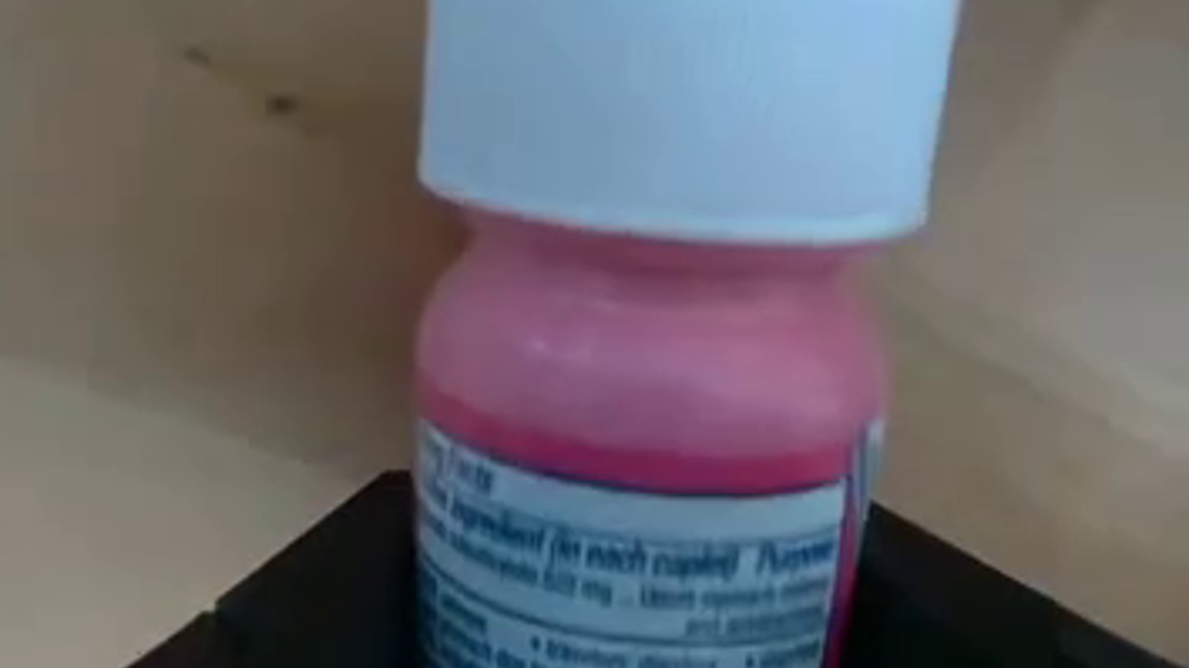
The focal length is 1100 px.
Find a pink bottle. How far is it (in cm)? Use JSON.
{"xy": [686, 85], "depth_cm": 6.4}
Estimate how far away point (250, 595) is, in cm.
7.7
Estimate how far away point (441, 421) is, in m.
0.078
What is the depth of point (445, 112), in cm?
7.4
